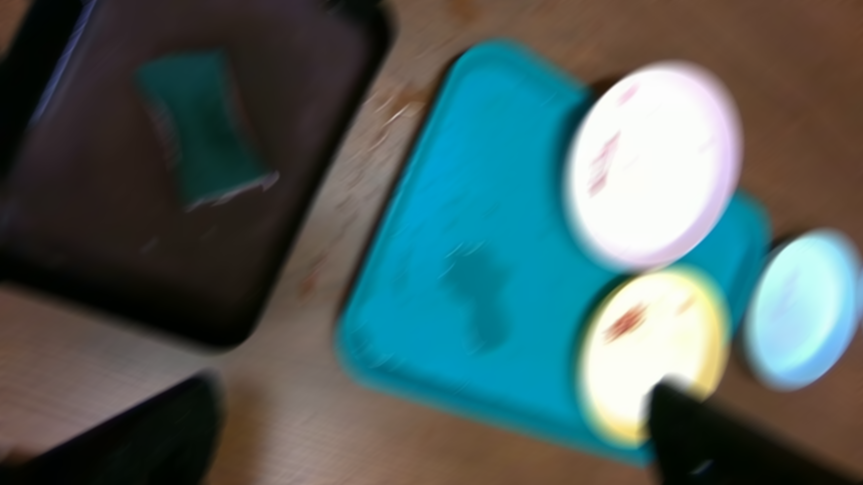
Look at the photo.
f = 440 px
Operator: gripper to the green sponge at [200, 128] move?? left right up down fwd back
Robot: 15 centimeters to the left, 1 centimeter up, 22 centimeters forward
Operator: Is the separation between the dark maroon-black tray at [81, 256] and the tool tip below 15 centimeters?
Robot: no
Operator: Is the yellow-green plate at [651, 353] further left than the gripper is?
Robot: no
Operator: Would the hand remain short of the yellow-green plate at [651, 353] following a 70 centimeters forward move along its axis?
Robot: no
